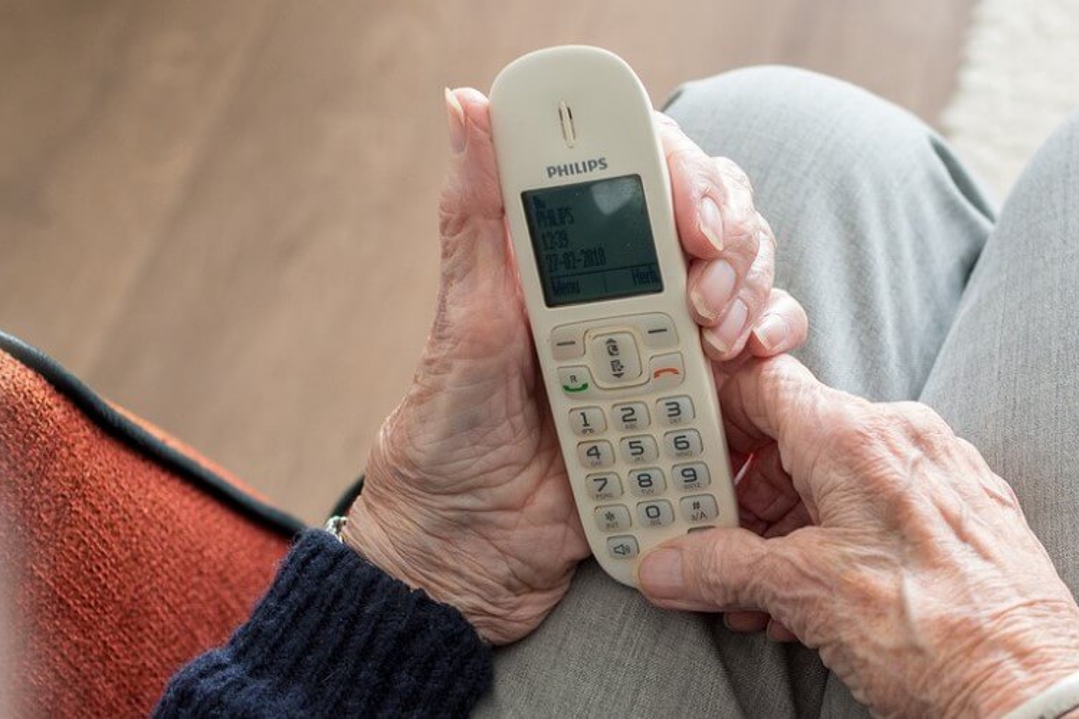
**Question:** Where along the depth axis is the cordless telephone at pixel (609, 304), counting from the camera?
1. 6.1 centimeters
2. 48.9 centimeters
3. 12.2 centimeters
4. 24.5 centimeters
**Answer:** 2

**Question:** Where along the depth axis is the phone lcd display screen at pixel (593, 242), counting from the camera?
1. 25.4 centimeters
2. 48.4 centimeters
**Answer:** 2

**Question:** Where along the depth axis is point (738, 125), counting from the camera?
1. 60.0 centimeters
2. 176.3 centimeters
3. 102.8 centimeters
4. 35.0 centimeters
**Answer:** 1

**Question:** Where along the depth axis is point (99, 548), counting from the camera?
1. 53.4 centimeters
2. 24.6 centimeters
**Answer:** 1

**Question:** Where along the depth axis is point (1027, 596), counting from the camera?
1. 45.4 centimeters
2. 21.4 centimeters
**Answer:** 1

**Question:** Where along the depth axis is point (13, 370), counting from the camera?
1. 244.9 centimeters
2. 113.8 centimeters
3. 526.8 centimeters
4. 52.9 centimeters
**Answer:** 4

